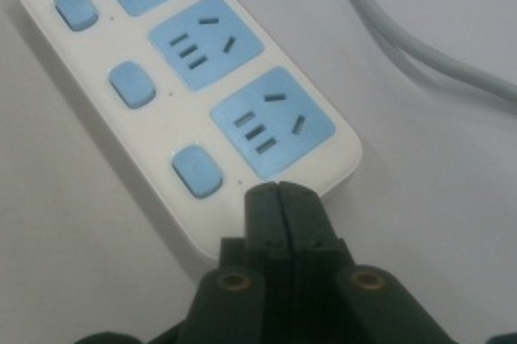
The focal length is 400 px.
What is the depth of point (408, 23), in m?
0.195
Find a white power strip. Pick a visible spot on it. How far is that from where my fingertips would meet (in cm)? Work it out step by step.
Where the fingertips would meet: pixel (274, 211), depth ≈ 11.2 cm
White power strip: pixel (219, 119), depth ≈ 14.4 cm
Ahead = object depth − fingertip depth = 14.4 − 11.2 = 3.2 cm
Right of the fingertips ≈ -1.7 cm
Down from the fingertips ≈ -3.1 cm
Total distance = √(ahead² + right² + down²) = √(3.2² + (-1.7)² + (-3.1)²) = 4.8 cm
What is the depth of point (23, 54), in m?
0.184
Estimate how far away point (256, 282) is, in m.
0.072
